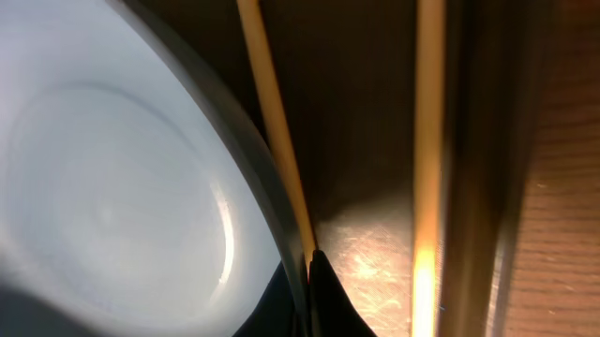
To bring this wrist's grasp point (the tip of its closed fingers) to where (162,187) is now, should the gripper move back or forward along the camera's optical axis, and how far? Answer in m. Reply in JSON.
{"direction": "forward", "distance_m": 0.026}

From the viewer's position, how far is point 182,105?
10.6cm

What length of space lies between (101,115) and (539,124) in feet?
0.482

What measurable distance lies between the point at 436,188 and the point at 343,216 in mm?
32

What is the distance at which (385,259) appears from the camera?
0.108 metres

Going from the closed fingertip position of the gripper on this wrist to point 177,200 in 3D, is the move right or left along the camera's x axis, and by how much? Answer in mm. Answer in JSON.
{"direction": "left", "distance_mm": 47}

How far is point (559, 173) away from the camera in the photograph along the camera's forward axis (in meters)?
0.086

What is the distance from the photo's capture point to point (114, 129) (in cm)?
11.7

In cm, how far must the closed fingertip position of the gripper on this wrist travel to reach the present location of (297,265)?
1.6

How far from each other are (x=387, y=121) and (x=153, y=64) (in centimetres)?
8.1

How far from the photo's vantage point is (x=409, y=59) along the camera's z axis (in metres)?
0.087

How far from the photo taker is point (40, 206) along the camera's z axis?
0.139 meters

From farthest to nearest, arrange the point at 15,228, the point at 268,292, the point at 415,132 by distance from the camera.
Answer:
the point at 15,228
the point at 415,132
the point at 268,292

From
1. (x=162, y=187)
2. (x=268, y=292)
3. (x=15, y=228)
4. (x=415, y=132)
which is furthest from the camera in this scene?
(x=15, y=228)

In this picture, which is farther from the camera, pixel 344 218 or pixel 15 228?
pixel 15 228

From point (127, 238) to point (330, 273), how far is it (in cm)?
9.9

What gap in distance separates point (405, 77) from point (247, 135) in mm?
54

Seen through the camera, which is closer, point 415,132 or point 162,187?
point 415,132

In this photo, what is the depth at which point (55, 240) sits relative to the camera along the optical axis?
0.143 meters

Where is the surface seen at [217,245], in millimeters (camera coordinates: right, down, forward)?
(-32, 32, 122)

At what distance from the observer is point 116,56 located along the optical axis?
10.6cm

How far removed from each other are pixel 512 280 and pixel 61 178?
180mm

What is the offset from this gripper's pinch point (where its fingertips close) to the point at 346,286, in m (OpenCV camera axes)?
(0.019, 0.011, 0.021)

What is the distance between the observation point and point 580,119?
0.081 metres

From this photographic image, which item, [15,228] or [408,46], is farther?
[15,228]

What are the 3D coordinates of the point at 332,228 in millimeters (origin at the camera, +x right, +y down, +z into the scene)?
(13, 22, 110)

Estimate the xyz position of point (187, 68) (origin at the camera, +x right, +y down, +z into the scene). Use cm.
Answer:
(-3.7, -3.3, 10.2)
